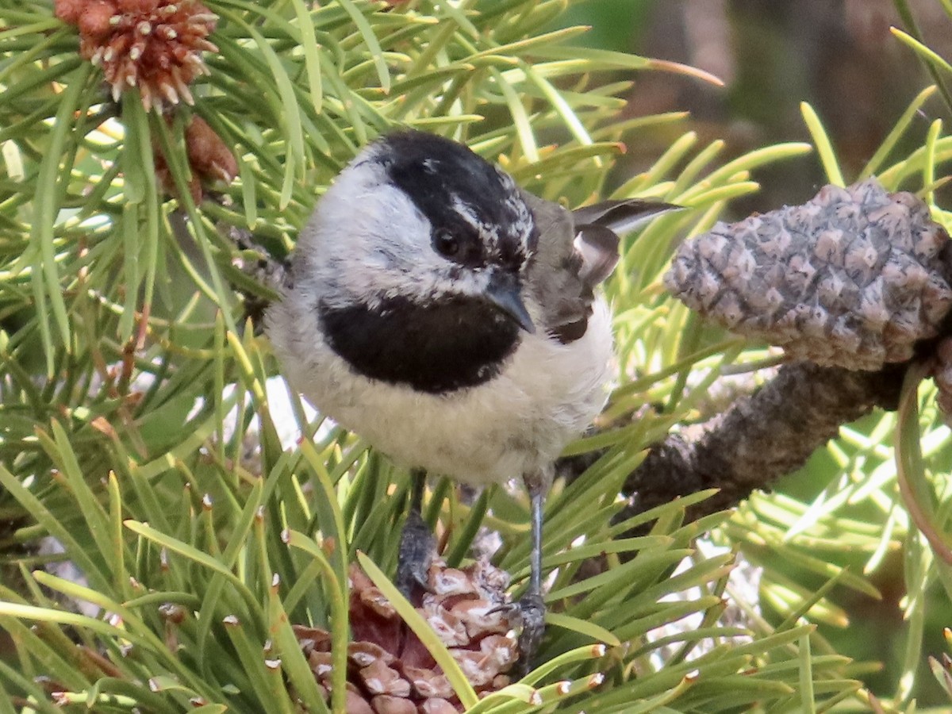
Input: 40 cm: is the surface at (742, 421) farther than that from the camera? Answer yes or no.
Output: No
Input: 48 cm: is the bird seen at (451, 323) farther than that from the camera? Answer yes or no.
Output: No
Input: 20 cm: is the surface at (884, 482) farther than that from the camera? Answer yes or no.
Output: Yes
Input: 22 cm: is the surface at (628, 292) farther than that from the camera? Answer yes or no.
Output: Yes
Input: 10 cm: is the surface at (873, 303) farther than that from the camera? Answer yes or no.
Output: Yes
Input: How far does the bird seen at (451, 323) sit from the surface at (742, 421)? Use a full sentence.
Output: Taking depth into account, the surface at (742, 421) and the bird seen at (451, 323) are 5.1 cm apart.
